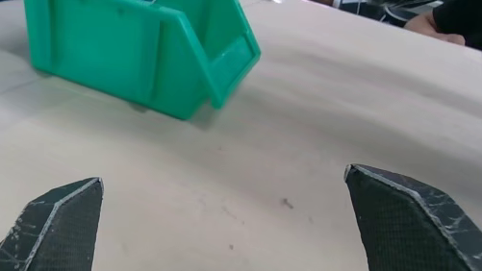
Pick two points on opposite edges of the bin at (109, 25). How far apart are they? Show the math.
True size ≈ 18.0 cm
Opposite edges: (24, 0), (252, 67)
Size in the image = √((252 − 24)² + (67 − 0)²) = 238 px
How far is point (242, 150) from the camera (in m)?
0.264
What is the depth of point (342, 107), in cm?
35.3
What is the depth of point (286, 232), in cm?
20.4
